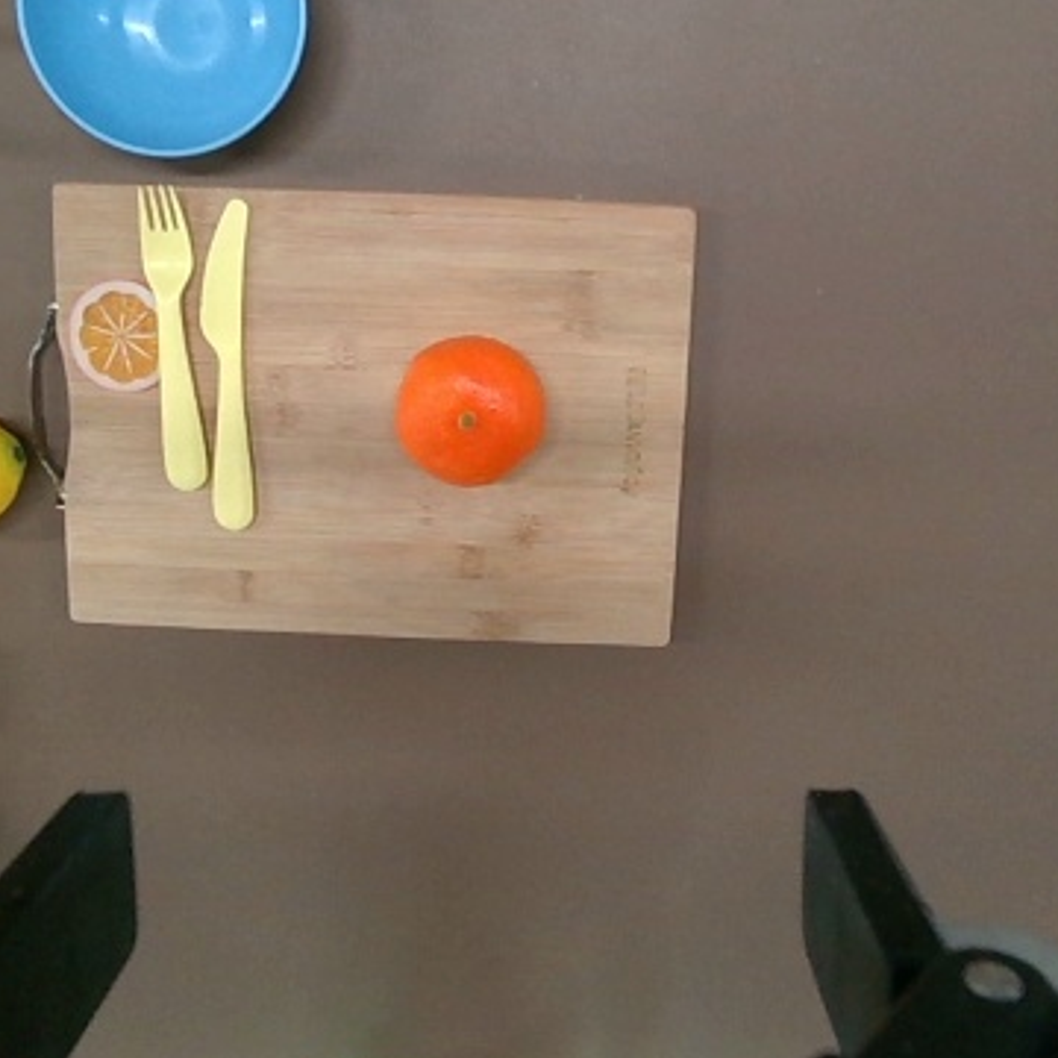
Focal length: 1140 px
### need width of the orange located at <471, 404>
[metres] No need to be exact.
0.07

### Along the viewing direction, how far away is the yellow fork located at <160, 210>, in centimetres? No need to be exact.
58

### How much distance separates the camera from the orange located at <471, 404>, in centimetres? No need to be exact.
54

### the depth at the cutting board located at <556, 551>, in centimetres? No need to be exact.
62

